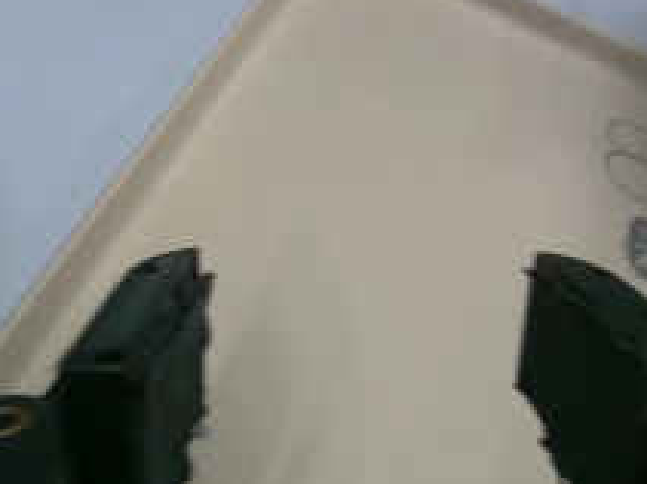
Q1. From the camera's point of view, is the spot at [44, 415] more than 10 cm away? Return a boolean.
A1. false

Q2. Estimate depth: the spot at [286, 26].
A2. around 28.4 cm

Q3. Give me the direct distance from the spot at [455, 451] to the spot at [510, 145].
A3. around 13.8 cm

